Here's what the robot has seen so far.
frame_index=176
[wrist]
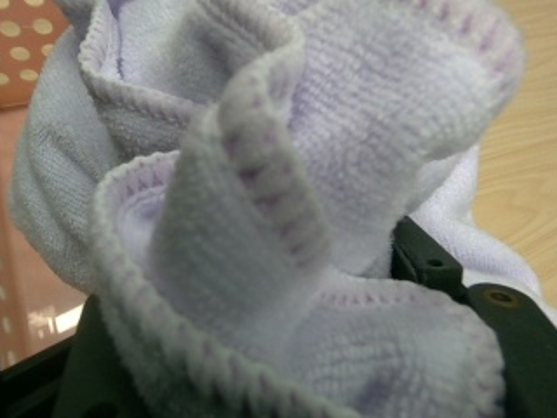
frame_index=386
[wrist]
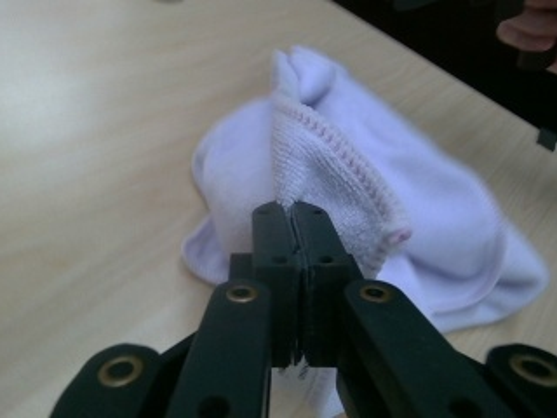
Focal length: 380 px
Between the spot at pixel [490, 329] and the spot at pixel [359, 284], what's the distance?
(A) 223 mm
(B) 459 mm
(A)
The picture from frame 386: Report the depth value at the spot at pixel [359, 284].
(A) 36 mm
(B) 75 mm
(B)
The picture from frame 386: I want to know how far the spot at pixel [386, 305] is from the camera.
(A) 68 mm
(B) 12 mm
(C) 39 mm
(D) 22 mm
(A)
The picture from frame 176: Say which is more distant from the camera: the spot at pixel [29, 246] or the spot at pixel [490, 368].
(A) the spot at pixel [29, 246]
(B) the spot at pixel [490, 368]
(A)
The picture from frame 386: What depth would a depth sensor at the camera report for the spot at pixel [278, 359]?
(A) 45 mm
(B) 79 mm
(B)
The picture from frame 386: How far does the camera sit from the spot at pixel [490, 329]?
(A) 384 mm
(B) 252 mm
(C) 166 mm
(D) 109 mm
(B)
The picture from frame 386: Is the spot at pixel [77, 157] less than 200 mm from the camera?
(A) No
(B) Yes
(A)
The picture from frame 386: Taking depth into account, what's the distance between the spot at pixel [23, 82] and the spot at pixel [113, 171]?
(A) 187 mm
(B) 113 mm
(B)
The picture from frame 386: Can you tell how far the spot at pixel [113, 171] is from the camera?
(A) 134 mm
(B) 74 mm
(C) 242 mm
(C)
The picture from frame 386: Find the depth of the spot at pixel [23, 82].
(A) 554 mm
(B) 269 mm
(B)
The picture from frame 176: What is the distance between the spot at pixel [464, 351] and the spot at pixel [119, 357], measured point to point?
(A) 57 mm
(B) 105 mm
(A)
